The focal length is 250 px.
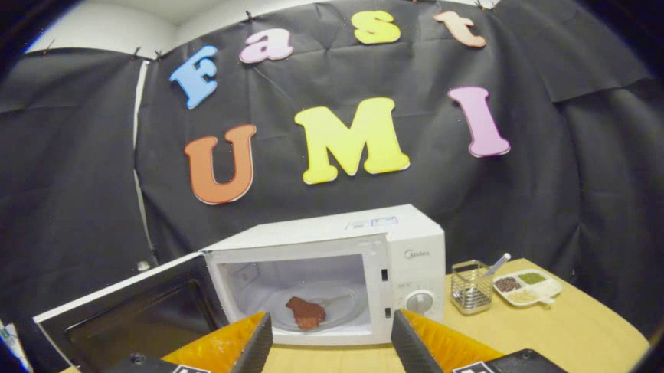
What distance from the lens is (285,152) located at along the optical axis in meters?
0.837

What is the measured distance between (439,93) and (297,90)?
0.515 m

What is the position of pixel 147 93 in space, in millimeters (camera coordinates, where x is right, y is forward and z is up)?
(-893, 878, 570)

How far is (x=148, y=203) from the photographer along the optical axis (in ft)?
2.718

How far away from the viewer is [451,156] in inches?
28.95

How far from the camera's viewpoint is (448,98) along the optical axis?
755 millimetres

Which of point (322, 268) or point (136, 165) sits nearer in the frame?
point (322, 268)

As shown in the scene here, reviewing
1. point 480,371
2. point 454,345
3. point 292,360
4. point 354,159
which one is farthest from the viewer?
point 354,159

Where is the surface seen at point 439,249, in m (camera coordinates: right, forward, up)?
(0.157, 0.317, -0.098)

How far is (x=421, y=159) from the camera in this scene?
2.488 ft

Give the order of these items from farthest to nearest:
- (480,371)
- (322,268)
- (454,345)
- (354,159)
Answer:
(354,159), (322,268), (454,345), (480,371)

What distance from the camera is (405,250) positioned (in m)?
0.326

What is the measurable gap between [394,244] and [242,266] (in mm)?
353

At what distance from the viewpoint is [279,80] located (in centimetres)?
86.0

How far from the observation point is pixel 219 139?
0.854m

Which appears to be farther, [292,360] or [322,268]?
[322,268]

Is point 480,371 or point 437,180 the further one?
point 437,180

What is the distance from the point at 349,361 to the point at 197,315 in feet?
0.965

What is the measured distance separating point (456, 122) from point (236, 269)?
82.3 centimetres

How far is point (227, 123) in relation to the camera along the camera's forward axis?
2.838 ft

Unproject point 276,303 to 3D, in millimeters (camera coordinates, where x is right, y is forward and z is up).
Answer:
(-136, 525, -324)

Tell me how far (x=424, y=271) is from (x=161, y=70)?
4.695 ft

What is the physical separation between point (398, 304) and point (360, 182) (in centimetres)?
52.0
